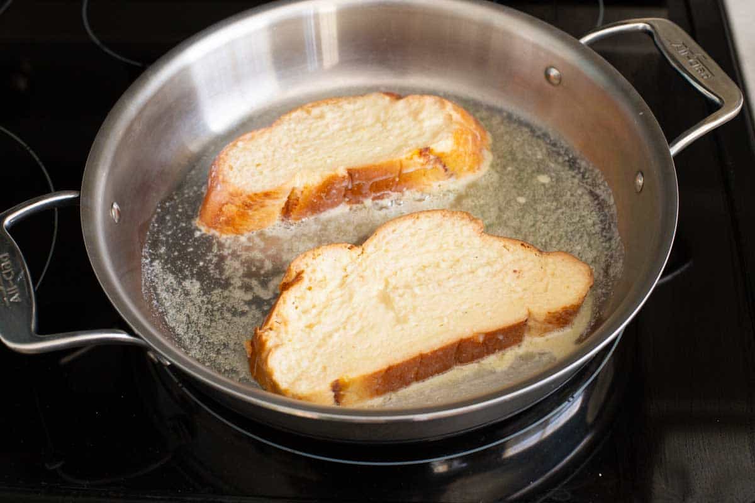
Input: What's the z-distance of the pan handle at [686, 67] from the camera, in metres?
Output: Roughly 0.64 metres.
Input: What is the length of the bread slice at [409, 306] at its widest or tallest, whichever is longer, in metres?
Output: I'd guess 0.17 metres.
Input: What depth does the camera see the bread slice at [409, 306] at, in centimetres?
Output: About 60 centimetres from the camera.
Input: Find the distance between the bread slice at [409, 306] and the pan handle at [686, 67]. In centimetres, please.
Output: 19 centimetres or so.
